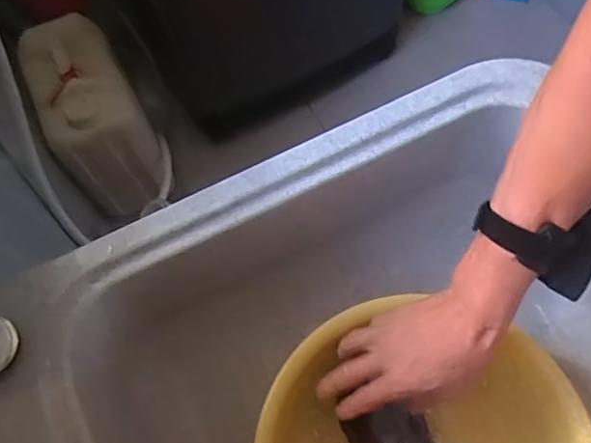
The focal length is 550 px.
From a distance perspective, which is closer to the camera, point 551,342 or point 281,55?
point 551,342

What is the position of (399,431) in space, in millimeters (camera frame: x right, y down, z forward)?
(102, 207, 532)

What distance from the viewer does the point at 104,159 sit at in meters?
1.13

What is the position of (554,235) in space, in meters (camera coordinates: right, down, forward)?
(0.180, 0.010, 0.375)

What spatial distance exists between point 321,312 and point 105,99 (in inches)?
25.77

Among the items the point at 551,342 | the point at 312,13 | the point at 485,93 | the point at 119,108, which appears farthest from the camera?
the point at 312,13

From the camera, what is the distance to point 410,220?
1.951ft

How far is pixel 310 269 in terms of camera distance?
1.917ft

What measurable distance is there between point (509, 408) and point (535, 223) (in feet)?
0.75

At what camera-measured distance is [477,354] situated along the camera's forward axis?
42.4 cm

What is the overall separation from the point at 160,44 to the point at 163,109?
0.664ft

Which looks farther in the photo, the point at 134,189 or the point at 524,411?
the point at 134,189

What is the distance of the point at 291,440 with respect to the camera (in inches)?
19.60

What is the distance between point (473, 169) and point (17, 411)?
0.47 metres

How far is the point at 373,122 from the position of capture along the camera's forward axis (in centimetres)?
47.7

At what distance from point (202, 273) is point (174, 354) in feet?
0.28

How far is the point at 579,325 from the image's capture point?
1.771 feet

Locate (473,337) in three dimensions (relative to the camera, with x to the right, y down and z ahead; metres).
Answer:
(0.139, 0.090, 0.422)

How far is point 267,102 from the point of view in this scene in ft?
4.67

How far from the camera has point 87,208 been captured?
1219mm

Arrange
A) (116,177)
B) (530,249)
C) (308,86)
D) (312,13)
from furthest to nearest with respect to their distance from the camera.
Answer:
(312,13) > (308,86) > (116,177) > (530,249)

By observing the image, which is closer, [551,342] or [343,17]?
[551,342]

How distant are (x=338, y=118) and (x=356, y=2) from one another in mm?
363
